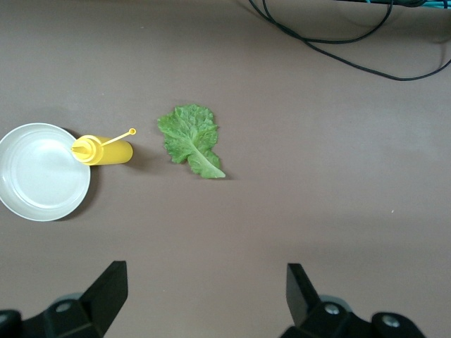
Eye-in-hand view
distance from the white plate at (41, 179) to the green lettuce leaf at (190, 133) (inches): 13
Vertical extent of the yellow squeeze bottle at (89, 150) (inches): 6
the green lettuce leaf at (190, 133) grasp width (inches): 4
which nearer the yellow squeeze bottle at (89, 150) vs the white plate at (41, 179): yellow squeeze bottle
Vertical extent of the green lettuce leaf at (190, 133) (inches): 1
